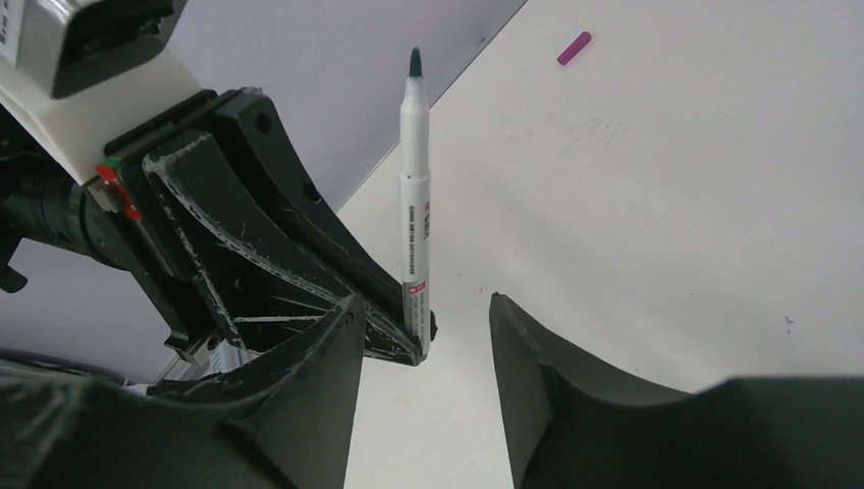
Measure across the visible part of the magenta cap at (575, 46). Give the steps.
Actual size ~ 4.6 cm
Endpoints: (559, 63), (590, 32)
Size in the image = sqrt((590 - 559)**2 + (63 - 32)**2) = 44 px
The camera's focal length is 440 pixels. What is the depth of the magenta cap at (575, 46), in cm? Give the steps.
Depth = focal length * actual size / size in the image = 440 * 4.6 / 44 = 46.0 cm
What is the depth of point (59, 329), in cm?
63.8
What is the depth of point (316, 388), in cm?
8.3
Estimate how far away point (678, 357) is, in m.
0.30
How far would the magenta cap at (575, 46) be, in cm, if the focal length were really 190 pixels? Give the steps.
Depth = focal length * actual size / size in the image = 190 * 4.6 / 44 = 19.9 cm
